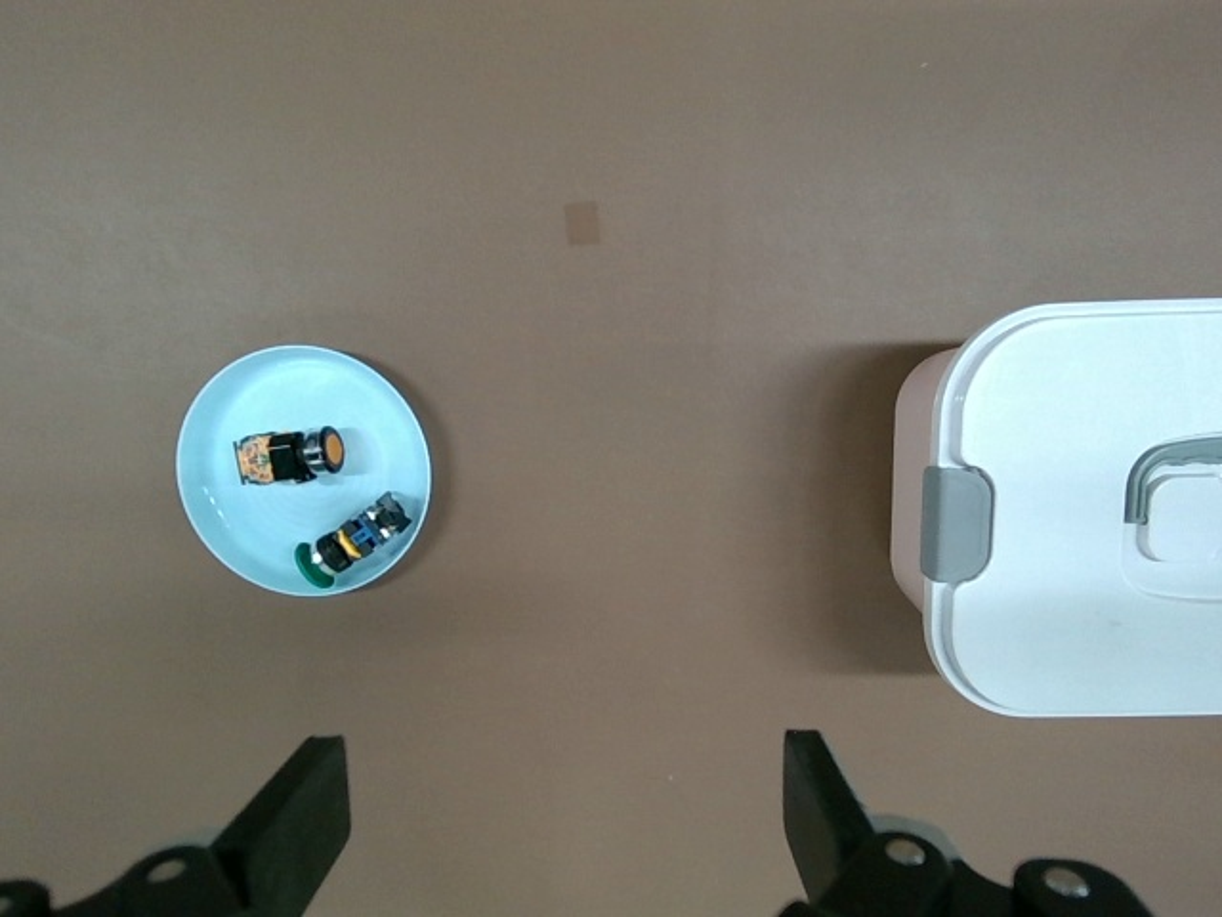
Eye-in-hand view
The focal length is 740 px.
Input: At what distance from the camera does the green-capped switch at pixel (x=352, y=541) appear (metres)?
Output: Depth: 0.524 metres.
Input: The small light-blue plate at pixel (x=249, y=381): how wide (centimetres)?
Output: Something like 18.6 centimetres.
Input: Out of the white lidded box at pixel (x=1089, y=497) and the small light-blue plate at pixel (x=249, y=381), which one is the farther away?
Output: I think the small light-blue plate.
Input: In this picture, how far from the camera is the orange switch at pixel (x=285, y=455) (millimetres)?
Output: Roughly 520 millimetres.
